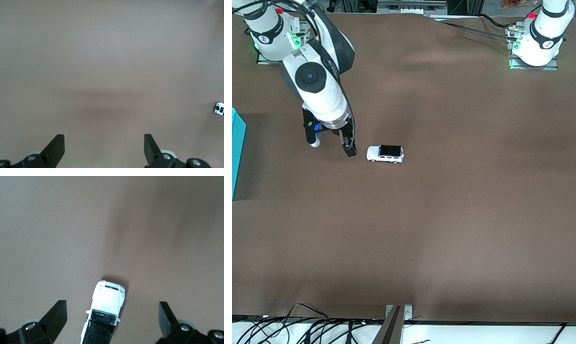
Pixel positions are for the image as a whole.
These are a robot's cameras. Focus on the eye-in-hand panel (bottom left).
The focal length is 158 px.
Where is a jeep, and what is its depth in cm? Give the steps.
Position in the image: (103, 312)
Edge pixels: (86, 310), (118, 317)
Apparent size = sqrt((118 - 86)**2 + (317 - 310)**2) = 33 px
Real size ~ 5.3 cm
Distance = focal length * real size / apparent size = 158 * 5.3 / 33 = 25.4 cm
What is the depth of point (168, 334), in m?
0.114
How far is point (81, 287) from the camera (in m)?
0.284
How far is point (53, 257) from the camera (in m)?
0.272
